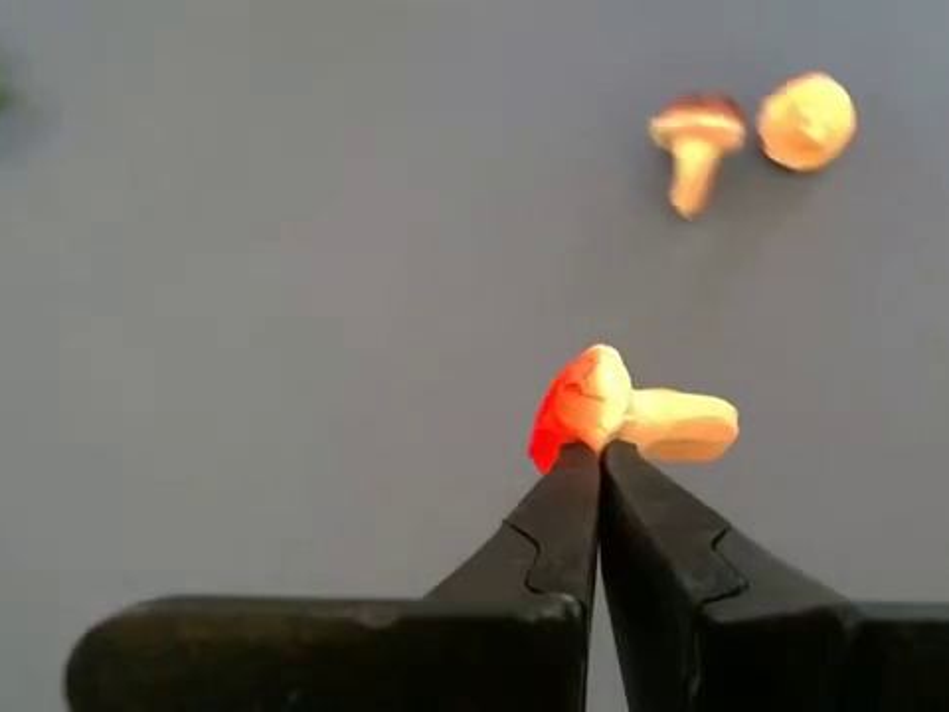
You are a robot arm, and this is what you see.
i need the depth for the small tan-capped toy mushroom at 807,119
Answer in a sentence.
The distance from the camera to the small tan-capped toy mushroom at 807,119 is 19.3 centimetres.

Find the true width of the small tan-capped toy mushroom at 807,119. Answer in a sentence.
The small tan-capped toy mushroom at 807,119 measures 2.9 centimetres across.

